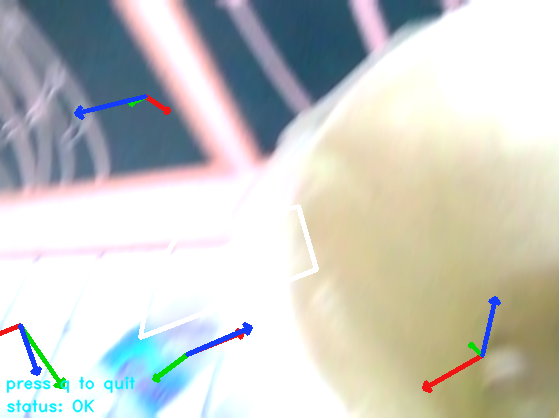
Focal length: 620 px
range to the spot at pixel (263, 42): 46.7 cm
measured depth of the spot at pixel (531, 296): 42.0 cm
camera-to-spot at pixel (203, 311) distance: 61.0 cm
